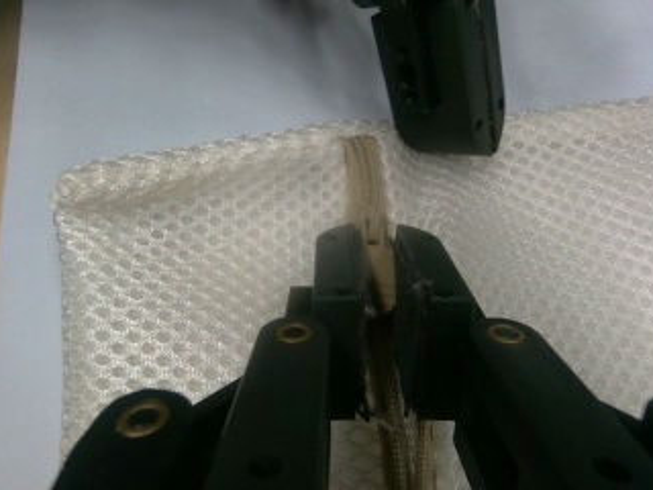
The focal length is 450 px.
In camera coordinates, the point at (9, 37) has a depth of 16.5 centimeters.
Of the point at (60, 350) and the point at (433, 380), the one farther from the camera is the point at (60, 350).
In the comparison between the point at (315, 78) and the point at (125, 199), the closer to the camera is the point at (125, 199).
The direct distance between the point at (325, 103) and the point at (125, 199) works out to 6.8 centimeters.
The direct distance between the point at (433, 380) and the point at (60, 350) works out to 8.5 centimeters.
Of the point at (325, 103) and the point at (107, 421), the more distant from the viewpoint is the point at (325, 103).
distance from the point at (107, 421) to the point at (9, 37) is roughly 17.4 centimeters
